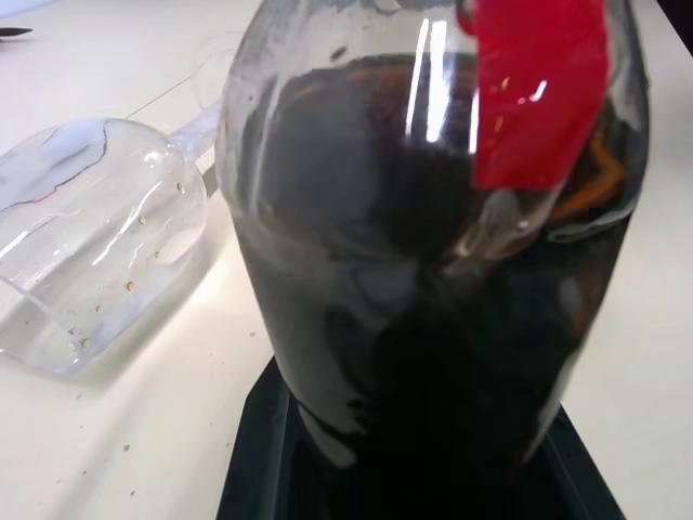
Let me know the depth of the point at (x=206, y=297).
0.176 meters.
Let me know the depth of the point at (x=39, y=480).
0.127 meters.
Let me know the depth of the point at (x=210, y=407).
0.141 meters.
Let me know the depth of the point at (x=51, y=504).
0.122 meters.
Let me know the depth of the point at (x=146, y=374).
0.151 meters.
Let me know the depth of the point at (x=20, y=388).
0.149 meters.
